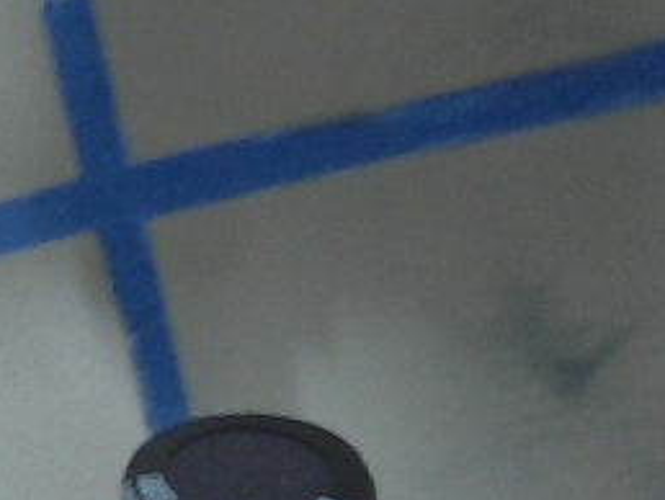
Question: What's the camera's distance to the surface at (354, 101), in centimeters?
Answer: 22.8 cm

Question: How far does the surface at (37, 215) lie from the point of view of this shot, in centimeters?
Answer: 22.6 cm

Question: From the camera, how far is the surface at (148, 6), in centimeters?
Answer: 21.9 cm

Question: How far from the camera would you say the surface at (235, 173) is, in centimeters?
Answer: 22.9 cm

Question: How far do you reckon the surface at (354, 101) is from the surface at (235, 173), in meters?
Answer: 0.026 m

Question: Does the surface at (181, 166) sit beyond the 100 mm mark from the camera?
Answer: yes

